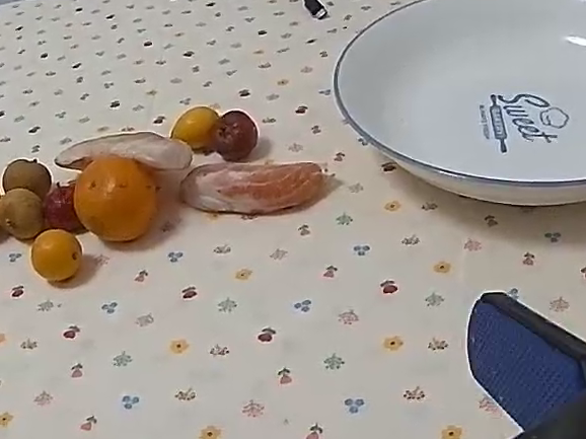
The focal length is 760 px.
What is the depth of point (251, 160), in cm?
42.0
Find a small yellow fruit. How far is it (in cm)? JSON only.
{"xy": [57, 252], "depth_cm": 35.6}
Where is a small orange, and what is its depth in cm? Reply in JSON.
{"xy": [119, 198], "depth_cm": 36.6}
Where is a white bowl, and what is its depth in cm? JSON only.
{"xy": [502, 92], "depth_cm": 41.9}
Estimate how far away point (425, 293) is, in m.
0.311
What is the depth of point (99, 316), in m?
0.338
